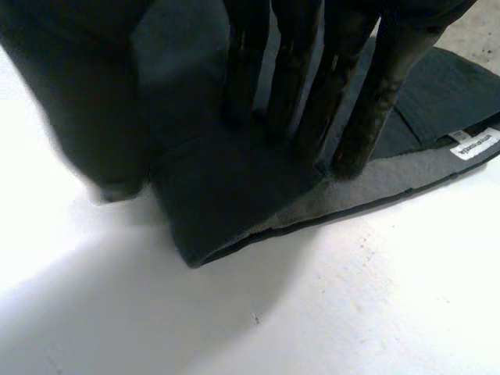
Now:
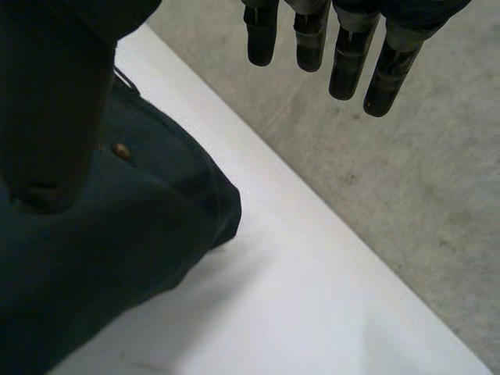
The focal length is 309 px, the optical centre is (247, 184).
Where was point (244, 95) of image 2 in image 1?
out of view
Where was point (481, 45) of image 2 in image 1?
out of view
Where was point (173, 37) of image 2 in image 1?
out of view
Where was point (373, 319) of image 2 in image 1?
out of view
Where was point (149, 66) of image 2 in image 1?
out of view
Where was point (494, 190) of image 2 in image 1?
out of view
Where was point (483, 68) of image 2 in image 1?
out of view
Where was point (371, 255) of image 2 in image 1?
out of view
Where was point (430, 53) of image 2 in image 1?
out of view
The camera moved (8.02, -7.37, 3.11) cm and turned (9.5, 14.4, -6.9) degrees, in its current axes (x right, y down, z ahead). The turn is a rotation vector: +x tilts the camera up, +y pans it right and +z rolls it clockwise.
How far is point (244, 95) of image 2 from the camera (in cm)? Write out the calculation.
Match in image 1: out of view, so can't triangulate
Depth ≈ 69.9 cm
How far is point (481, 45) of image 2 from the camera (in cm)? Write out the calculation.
Match in image 1: out of view, so can't triangulate
Depth ≈ 49.1 cm
